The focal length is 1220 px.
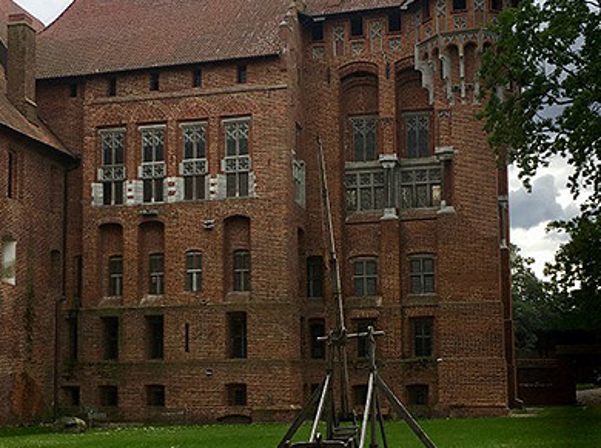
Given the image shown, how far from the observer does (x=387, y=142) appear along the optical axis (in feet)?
136

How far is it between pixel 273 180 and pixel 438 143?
570 centimetres

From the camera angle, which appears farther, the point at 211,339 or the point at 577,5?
the point at 211,339

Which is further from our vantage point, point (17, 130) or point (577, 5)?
point (17, 130)

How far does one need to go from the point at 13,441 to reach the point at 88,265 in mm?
12254

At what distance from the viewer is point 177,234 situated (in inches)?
1609

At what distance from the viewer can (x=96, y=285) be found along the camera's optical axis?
136 feet

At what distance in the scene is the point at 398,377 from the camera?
133ft

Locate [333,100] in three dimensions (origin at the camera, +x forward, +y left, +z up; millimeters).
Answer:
(42273, -1146, 4264)

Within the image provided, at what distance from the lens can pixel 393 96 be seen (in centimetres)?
4154

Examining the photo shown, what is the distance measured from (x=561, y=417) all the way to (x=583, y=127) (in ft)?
35.4

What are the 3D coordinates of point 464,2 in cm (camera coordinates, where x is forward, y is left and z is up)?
(4012, -538, 727)

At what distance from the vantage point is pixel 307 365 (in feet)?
135

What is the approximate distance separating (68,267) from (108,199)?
2746 mm

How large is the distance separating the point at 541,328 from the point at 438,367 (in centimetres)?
3370

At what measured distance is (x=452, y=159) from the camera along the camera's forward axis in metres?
40.7

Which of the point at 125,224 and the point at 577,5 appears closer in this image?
the point at 577,5

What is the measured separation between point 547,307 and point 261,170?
129 feet

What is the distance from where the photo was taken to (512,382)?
43.0 m

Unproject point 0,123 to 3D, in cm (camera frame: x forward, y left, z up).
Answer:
(3703, 917, 306)

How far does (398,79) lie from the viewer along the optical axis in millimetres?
41933
